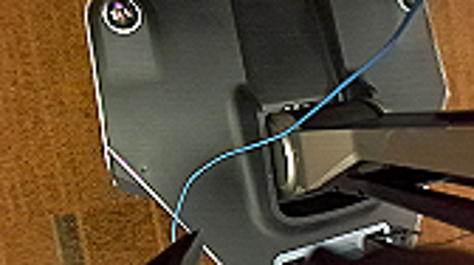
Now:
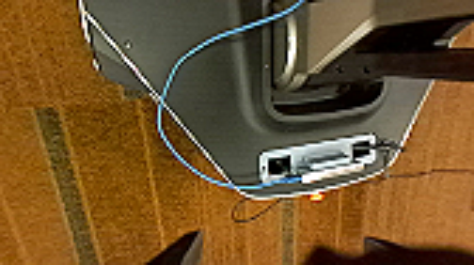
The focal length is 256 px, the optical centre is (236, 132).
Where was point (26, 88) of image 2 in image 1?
[49, 198]
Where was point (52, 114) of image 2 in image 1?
[69, 220]
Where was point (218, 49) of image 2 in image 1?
[225, 166]
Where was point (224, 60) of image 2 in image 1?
[230, 172]
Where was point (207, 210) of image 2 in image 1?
out of view
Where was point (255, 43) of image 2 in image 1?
[257, 157]
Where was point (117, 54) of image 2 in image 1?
[134, 180]
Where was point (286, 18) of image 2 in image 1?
[282, 139]
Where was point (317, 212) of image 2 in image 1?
out of view
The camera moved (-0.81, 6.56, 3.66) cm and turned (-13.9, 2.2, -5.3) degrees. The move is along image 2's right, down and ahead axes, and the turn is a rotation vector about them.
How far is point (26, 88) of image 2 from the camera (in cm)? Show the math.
In image 1: (49, 198)
Lens distortion: small
With the camera's turn undone = (49, 198) rotated by (13.9, -2.2, 5.3) degrees = (36, 118)
Disparity in y = 118 − 88 = 30 px
Pixels from centre = 118 − 132 = -14 px
Depth = (focal length × move down − pixels from centre × move ahead) ÷ disparity = (256 × 6.56 − (-14) × 3.66) ÷ 30 = (1679.36 − (-51.24)) ÷ 30 = 1730.6 ÷ 30 = 57.7 cm
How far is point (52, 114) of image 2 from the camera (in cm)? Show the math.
In image 1: (69, 220)
Lens distortion: small
With the camera's turn undone = (69, 220) rotated by (13.9, -2.2, 5.3) degrees = (58, 141)
Disparity in y = 141 − 114 = 27 px
Pixels from centre = 141 − 132 = 9 px
Depth = (focal length × move down − pixels from centre × move ahead) ÷ disparity = (256 × 6.56 − 9 × 3.66) ÷ 27 = (1679.36 − 32.94) ÷ 27 = 1646.42 ÷ 27 = 61.0 cm
